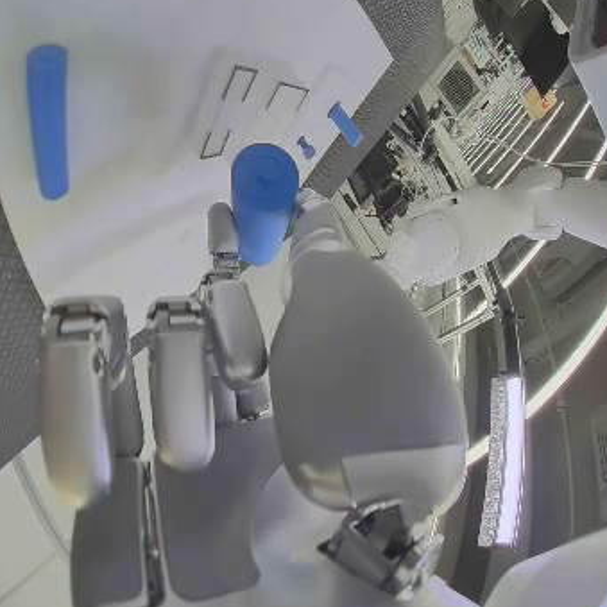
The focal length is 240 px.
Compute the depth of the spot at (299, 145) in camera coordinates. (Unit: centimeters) About 25.2 centimeters
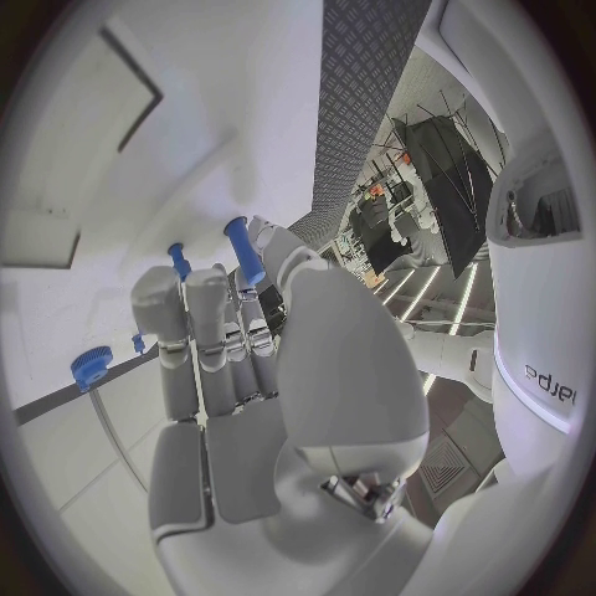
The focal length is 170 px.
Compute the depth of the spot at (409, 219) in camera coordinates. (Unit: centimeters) About 184.7 centimeters
